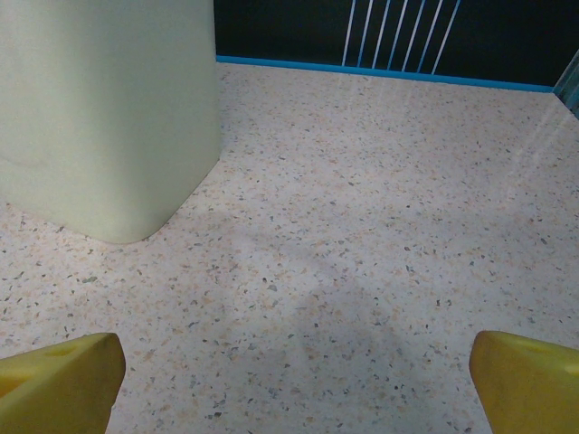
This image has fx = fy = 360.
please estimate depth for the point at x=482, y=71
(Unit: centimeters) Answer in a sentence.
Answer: That's 43cm.
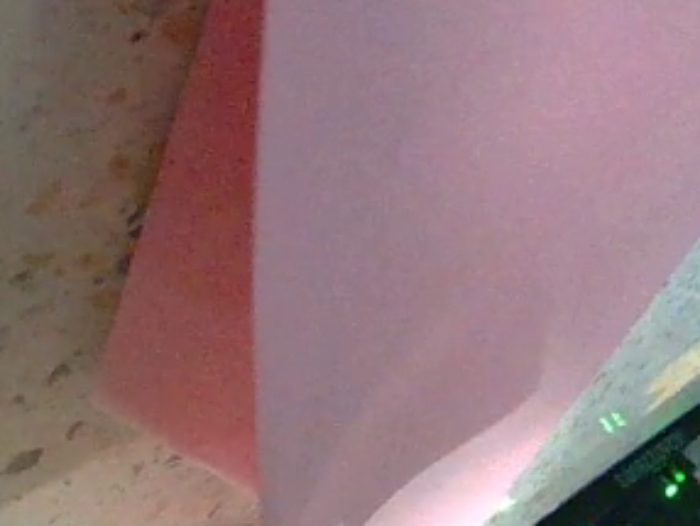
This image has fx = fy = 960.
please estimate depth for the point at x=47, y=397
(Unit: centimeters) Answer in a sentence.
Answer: That's 8cm.
